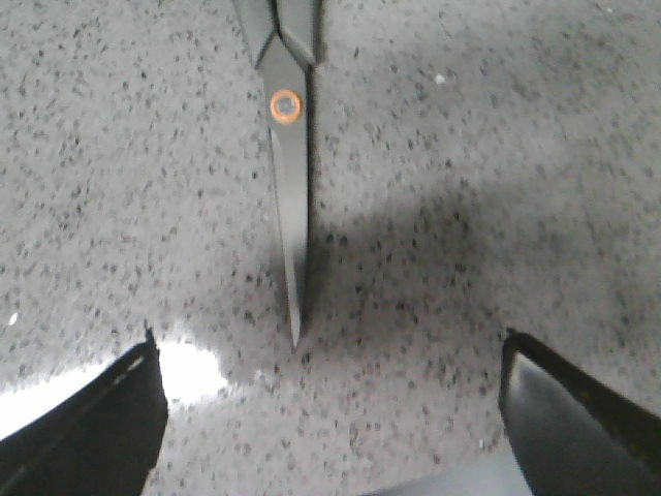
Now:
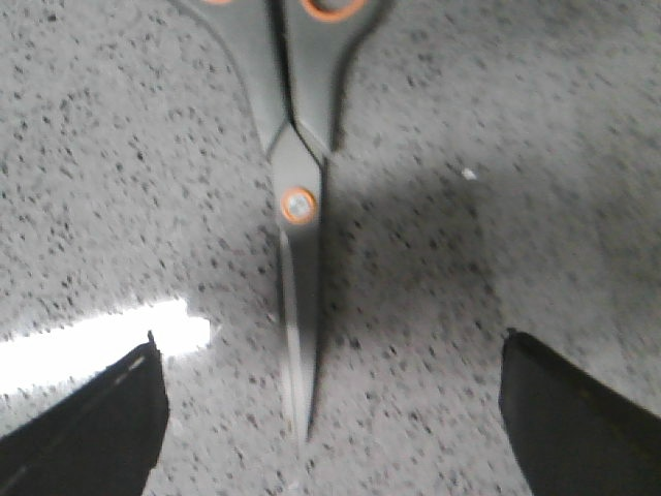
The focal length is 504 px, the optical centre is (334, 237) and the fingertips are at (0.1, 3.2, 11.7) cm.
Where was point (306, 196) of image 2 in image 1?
[293, 97]
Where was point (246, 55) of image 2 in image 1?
out of view
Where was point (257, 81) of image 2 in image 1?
out of view
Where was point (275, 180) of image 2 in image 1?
[264, 86]
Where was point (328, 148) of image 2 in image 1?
[312, 55]
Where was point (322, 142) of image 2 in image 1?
[306, 48]
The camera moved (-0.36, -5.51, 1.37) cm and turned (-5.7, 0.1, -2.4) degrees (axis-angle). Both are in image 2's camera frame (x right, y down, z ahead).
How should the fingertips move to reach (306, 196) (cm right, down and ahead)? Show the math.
Match in image 1: (293, 97)
Lens distortion: small
With the camera's turn undone = (293, 97) rotated by (5.7, -0.1, 2.4) degrees = (298, 40)
Disparity in y = 40 − 196 = -156 px
Pixels from centre = 40 − 237 = -197 px
Depth = (focal length × move down − pixels from centre × move ahead) / disparity = (504 × (-5.51) − (-197) × 1.37) / (-156) = (-2777.04 − (-269.89)) / (-156) = -2507.15 / (-156) = 16.1 cm
Right of the camera = (x − centre x) × depth / focal length = (306 − 334) × 16.1 / 504 = -0.9 cm
Down from the camera = (y − centre y) × depth / focal length = (196 − 237) × 16.1 / 504 = -1.3 cm
From the fingertips = (right, down, depth) − fingertips = (-0.9, -1.3, 16.1) − (0.1, 3.2, 11.7) = (-1.0, -4.5, 4.4) cm
Between the fingers? no
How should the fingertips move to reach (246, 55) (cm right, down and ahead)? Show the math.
Match in image 1: out of view, so can't triangulate
Depth ≈ 15.7 cm
Right of the camera = (x − centre x) × depth / focal length = (246 − 334) × 15.7 / 504 = -2.7 cm
Down from the camera = (y − centre y) × depth / focal length = (55 − 237) × 15.7 / 504 = -5.7 cm
From the fingertips = (right, down, depth) − fingertips = (-2.7, -5.7, 15.7) − (0.1, 3.2, 11.7) = (-2.8, -8.9, 4.0) cm
Between the fingers? no
